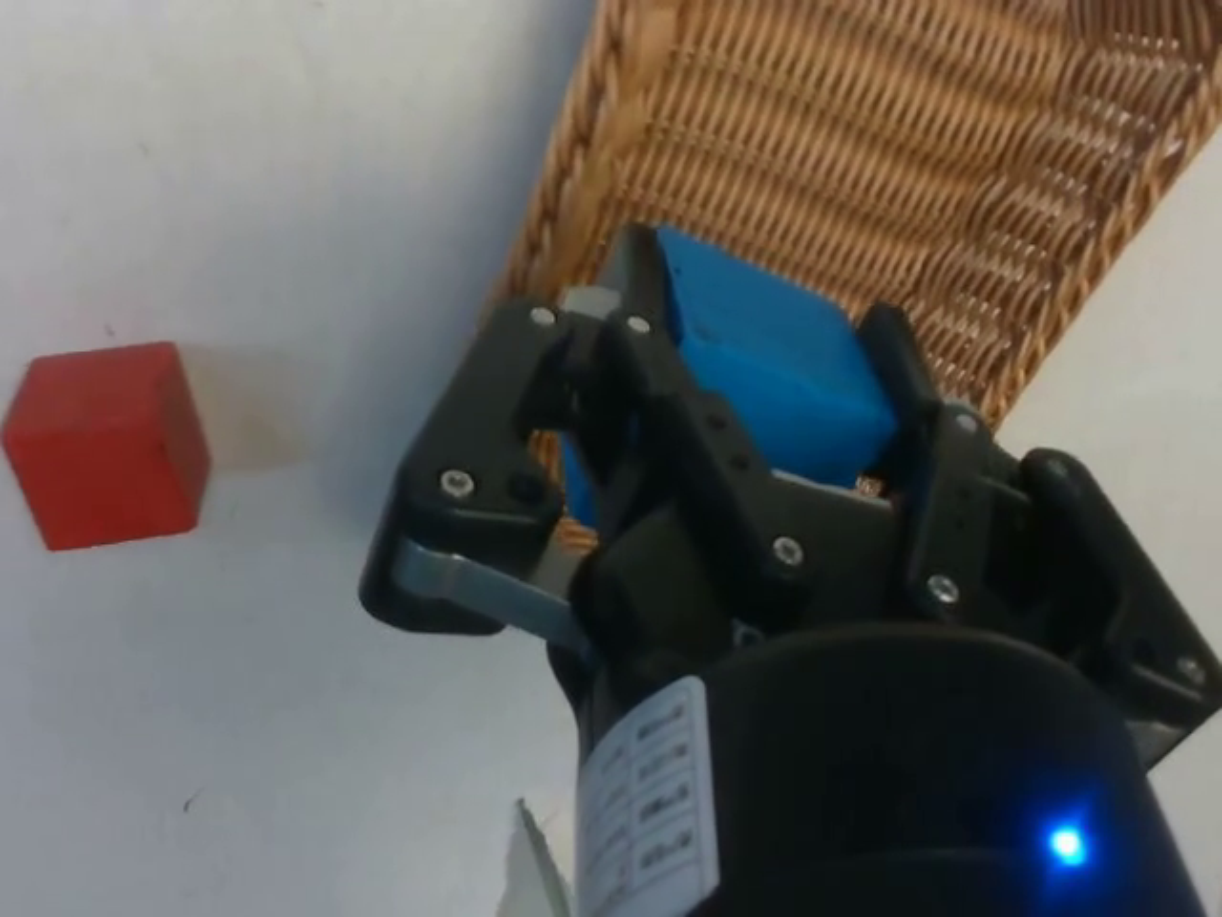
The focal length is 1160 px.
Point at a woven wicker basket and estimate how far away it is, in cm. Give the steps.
Location: (951, 161)
Edge pixels: (529, 211), (1150, 211)
Apparent span = 1150 - 529 = 621 px
Real span ≈ 20.2 cm
Depth = focal length · real span / apparent span = 1160 · 20.2 / 621 = 37.7 cm
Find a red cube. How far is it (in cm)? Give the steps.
Location: (104, 438)
Edge pixels: (90, 351), (119, 542)
Apparent span = √((119 - 90)² + (542 - 351)²) = 193 px
Real span ≈ 6.7 cm
Depth = focal length · real span / apparent span = 1160 · 6.7 / 193 = 40.3 cm
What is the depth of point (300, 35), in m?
0.362
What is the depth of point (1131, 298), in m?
0.472
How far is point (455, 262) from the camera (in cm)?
41.4
